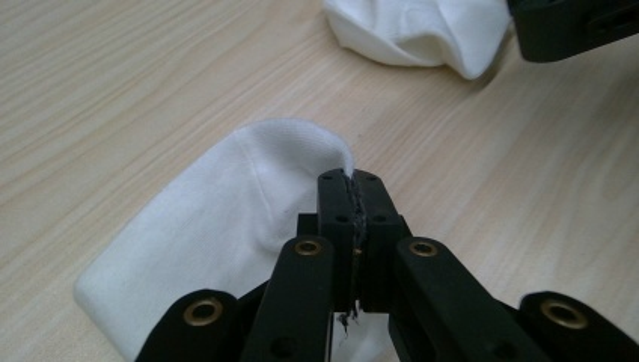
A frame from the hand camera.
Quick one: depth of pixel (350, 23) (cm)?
16.8 cm
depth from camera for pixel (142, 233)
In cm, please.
9.5 cm
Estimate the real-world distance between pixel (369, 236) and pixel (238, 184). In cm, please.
4.8 cm
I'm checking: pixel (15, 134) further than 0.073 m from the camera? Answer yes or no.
yes
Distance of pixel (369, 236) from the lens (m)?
0.076 m
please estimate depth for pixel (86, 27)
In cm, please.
18.9 cm
